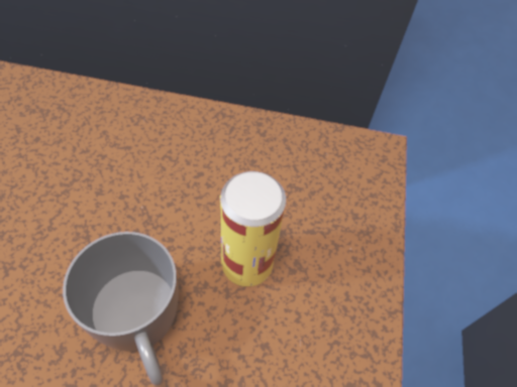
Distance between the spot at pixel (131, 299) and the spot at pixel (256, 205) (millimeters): 173 millimeters
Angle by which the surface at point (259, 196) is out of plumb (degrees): 90°
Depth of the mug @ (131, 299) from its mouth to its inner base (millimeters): 69 millimeters
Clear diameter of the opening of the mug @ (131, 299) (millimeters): 88 millimeters
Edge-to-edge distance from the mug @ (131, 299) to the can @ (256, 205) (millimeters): 48 millimeters
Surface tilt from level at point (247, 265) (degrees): 90°
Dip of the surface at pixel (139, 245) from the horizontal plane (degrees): 88°
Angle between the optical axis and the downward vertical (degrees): 33°
